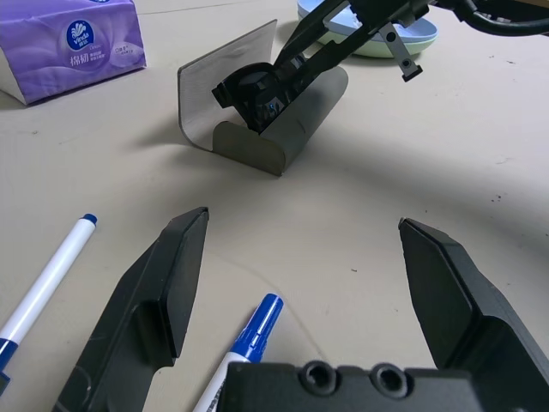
**Which is the more distant of the point at (262, 240) and the point at (501, 87)?**
point at (501, 87)

**Quick one: depth of the point at (126, 115) (cm)? No need to be exact.**
27

**Depth to the point at (191, 161), please. Measure in cm. No need to be exact.**
24

**Please report the distance between the lens and the point at (470, 391). Measure in cm. No need to be exact.**
5

**Can you tell how far the point at (399, 186) is from the camera (cm)? No need to be exact.**
24

**Distance between the point at (43, 64) and the point at (262, 240) please
Measure in cm. No need to be exact.**
23

**Find the distance between the point at (43, 64) and the camera. Measure in cm. No need to be exact.**
26

**How far apart are the point at (126, 115) and the point at (191, 161) in real space, point to point (cm)? No need to be exact.**
8

